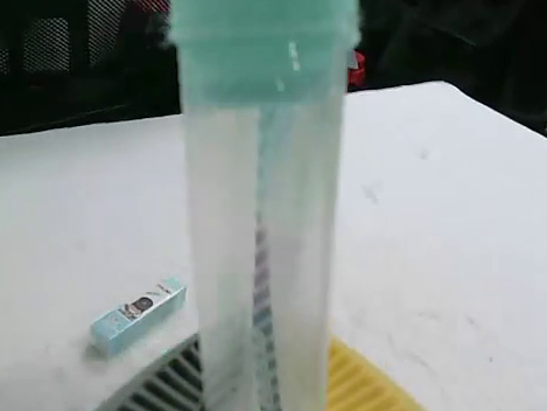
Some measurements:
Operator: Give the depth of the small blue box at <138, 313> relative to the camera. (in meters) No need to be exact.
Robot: ~0.30 m
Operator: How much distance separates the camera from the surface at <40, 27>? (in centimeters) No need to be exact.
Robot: ~56 cm
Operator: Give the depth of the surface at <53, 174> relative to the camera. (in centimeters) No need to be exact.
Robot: ~44 cm
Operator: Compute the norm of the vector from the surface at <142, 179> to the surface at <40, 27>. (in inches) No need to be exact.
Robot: ~9 in
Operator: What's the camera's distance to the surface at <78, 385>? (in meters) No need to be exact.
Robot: ~0.27 m
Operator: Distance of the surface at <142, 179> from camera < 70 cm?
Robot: yes
